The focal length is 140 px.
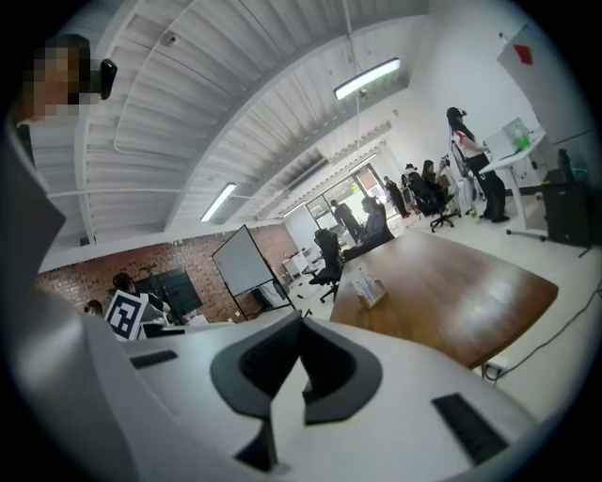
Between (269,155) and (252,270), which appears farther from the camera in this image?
(269,155)

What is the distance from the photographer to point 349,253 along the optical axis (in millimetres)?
2239

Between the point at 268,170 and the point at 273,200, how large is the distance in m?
1.46

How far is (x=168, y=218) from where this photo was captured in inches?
90.46

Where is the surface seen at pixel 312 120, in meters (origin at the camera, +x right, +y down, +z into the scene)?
(0.253, -2.348, 2.358)

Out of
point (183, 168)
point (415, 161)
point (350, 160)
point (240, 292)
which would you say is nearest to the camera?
point (183, 168)

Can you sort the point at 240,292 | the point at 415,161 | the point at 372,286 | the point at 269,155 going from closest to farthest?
the point at 372,286, the point at 240,292, the point at 269,155, the point at 415,161

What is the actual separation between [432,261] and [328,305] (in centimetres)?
201.3

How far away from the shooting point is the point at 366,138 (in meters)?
3.89

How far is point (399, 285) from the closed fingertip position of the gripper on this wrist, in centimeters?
54.3

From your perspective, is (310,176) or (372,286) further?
(310,176)

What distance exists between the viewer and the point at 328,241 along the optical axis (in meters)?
2.08

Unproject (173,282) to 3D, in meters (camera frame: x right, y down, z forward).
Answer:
(-1.957, 0.684, 1.721)

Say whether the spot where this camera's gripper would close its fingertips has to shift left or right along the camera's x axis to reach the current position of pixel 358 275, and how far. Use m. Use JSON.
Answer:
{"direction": "right", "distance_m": 0.219}

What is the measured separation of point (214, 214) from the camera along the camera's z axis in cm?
367.9

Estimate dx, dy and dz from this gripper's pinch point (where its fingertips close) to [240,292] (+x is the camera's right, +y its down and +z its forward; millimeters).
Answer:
(-1091, 933, 2308)

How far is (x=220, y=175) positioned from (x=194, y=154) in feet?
2.57

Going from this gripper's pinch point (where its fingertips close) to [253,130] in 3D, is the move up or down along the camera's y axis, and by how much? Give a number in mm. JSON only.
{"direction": "up", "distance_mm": 1815}

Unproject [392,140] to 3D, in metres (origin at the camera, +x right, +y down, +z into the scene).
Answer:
(3.347, -3.542, 4.005)

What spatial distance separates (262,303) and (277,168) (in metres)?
3.49

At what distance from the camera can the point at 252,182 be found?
3343mm

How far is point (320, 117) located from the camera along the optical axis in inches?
91.72

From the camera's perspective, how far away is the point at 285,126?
86.28 inches

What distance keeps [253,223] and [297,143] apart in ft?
9.74

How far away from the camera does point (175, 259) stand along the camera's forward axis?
2447 mm

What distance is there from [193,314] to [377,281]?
3.03 metres

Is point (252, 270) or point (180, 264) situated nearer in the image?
point (252, 270)
